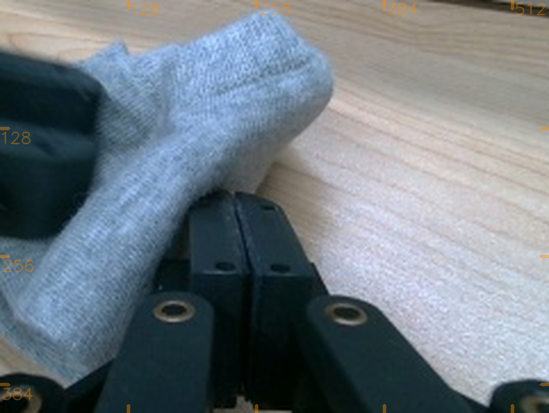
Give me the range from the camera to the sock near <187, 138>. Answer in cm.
About 8.5 cm
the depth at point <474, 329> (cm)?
About 11.0 cm
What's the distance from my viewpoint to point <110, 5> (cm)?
About 18.9 cm
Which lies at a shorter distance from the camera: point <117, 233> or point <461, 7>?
Point <117, 233>
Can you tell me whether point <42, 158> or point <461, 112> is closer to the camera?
Point <42, 158>
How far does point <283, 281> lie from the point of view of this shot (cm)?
About 7.3 cm
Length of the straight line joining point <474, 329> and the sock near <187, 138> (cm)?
About 7.2 cm
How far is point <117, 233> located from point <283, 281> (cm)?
About 2.7 cm
